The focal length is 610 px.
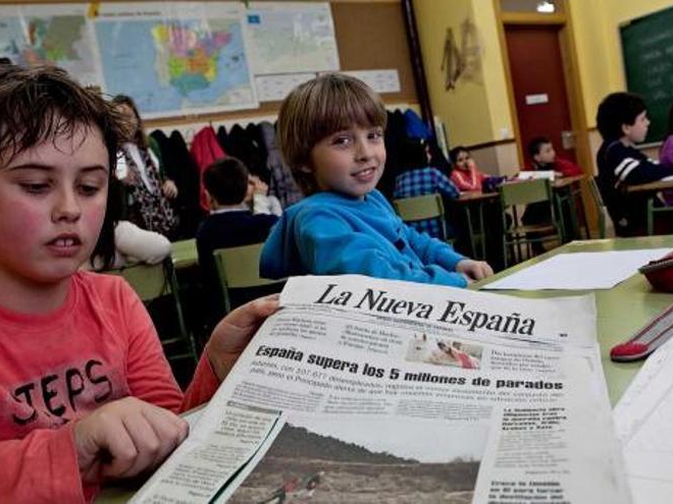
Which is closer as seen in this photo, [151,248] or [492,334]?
[492,334]

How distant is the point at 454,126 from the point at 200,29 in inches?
95.2

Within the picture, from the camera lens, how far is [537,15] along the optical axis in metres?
5.69

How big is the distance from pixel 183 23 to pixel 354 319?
462cm

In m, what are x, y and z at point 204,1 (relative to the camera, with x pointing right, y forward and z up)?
(-1.02, 4.72, 1.93)

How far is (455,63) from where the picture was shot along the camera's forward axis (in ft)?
18.0

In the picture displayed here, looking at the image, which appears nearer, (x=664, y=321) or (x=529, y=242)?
(x=664, y=321)

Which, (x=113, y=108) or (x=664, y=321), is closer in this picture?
(x=664, y=321)

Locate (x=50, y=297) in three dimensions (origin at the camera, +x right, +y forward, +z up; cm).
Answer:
(-34, 72, -5)

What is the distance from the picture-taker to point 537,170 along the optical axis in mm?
5121

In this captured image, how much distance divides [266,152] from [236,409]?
441cm

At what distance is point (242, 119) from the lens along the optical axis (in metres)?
4.85

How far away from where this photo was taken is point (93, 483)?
16.8 inches

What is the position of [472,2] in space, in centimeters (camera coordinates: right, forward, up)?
(115, 521, 211)

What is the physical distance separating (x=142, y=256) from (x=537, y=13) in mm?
4837

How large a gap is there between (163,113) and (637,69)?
4.10m

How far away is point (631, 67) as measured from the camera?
553 centimetres

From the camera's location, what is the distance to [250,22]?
493 centimetres

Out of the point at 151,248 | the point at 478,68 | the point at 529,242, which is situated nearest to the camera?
the point at 151,248

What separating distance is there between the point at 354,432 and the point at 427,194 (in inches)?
144

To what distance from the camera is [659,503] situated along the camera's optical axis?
305 millimetres

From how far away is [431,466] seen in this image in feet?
1.21

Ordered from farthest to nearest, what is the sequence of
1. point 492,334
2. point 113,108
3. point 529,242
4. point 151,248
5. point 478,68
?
point 478,68 → point 529,242 → point 151,248 → point 113,108 → point 492,334
